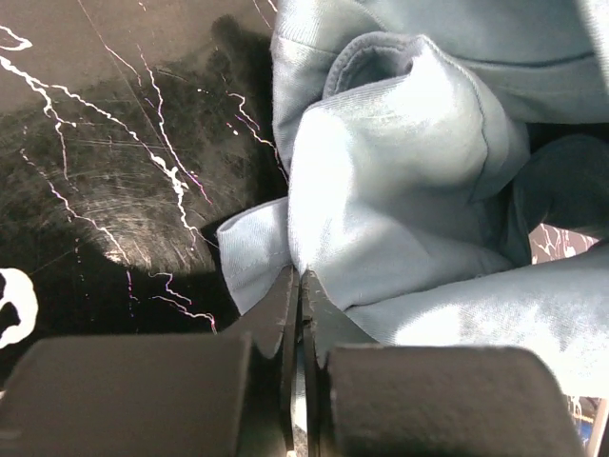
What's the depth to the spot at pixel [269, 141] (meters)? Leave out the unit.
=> 0.149
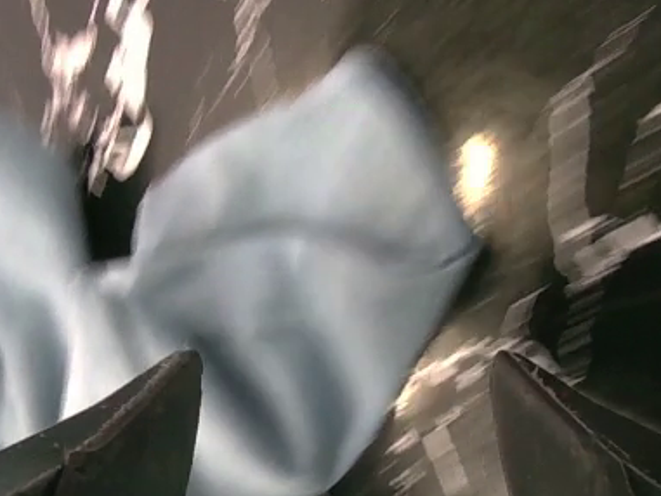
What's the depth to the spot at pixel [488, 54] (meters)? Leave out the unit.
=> 0.147
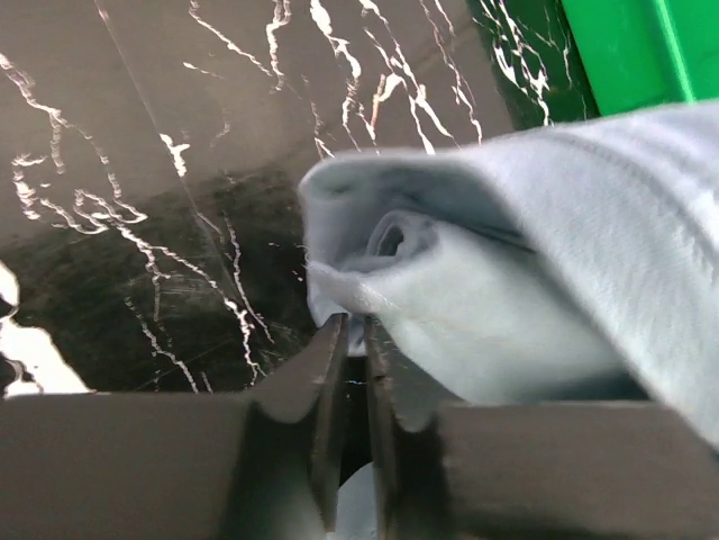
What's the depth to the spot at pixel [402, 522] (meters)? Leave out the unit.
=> 0.068
